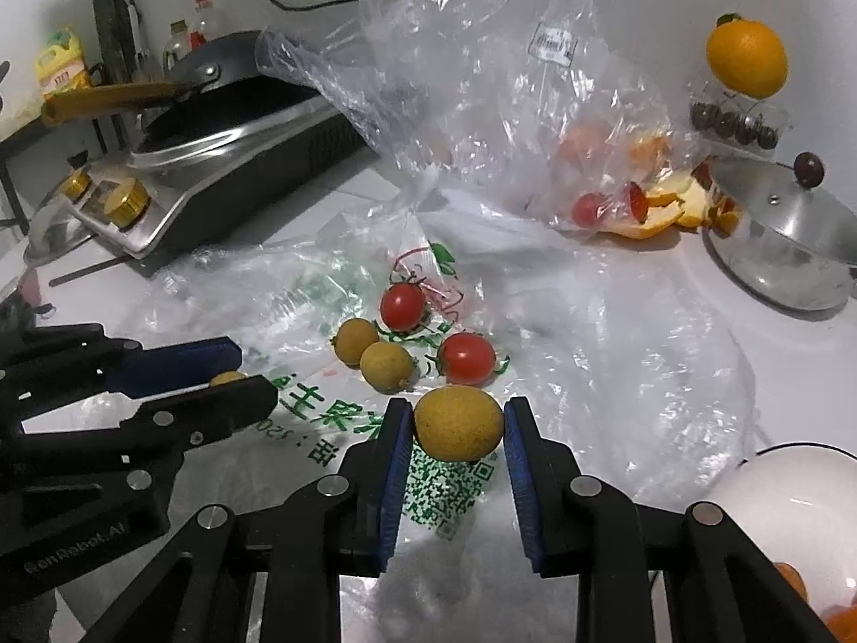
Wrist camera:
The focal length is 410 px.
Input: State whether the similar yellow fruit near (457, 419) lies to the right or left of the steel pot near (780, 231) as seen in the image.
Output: Left
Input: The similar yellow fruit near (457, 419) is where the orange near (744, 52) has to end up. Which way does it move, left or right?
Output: Left
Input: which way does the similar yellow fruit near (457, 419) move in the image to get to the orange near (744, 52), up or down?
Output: Up
